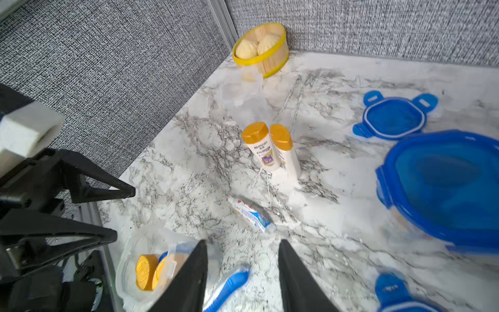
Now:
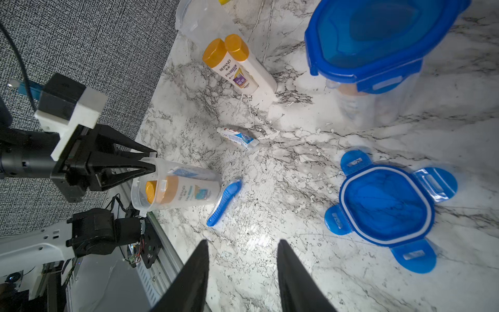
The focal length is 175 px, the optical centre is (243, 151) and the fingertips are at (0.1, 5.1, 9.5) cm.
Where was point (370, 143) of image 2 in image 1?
[404, 268]
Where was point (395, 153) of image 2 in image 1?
[433, 290]
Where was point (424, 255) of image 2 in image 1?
out of view
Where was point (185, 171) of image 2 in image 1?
[188, 245]
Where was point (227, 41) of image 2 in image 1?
[273, 129]
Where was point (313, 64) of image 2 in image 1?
[394, 197]
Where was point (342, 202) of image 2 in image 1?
out of view
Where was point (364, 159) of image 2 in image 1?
[400, 287]
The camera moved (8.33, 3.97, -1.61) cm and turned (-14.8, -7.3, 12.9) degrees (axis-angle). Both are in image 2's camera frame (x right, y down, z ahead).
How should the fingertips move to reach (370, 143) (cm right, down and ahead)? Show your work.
In image 1: (404, 268)
Lens distortion: small
Without the rotation = (404, 268) rotated by (14.8, 7.3, -12.9) degrees = (448, 182)
Shift in x = 448 − 370 = 78 px
Pixels from centre = 448 − 243 = 205 px
Depth = (focal length × move right − pixels from centre × move ahead) / shift = (175 × 8.33 − 205 × (-1.61)) / 78 = (1457.75 − (-330.05)) / 78 = 1787.8 / 78 = 22.9 cm
Right of the camera = (x − centre x) × depth / focal length = (370 − 243) × 22.9 / 175 = 16.6 cm
Down from the camera = (y − centre y) × depth / focal length = (143 − 151) × 22.9 / 175 = -1.0 cm
Offset = (right, down, depth) − fingertips = (16.6, -1.0, 22.9) − (0.1, 5.1, 9.5) = (16.5, -6.1, 13.4) cm
Between the fingers? no
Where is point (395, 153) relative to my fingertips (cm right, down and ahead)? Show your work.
In image 1: (433, 290)
Lens distortion: small
Without the rotation = (433, 290) rotated by (14.8, 7.3, -12.9) degrees = (481, 197)
Shift in x = 481 − 395 = 86 px
Pixels from centre = 481 − 243 = 238 px
Depth = (focal length × move right − pixels from centre × move ahead) / shift = (175 × 8.33 − 238 × (-1.61)) / 86 = (1457.75 − (-383.18)) / 86 = 1840.93 / 86 = 21.4 cm
Right of the camera = (x − centre x) × depth / focal length = (395 − 243) × 21.4 / 175 = 18.6 cm
Down from the camera = (y − centre y) × depth / focal length = (153 − 151) × 21.4 / 175 = 0.2 cm
Offset = (right, down, depth) − fingertips = (18.6, 0.2, 21.4) − (0.1, 5.1, 9.5) = (18.5, -4.9, 11.9) cm
Between the fingers? no
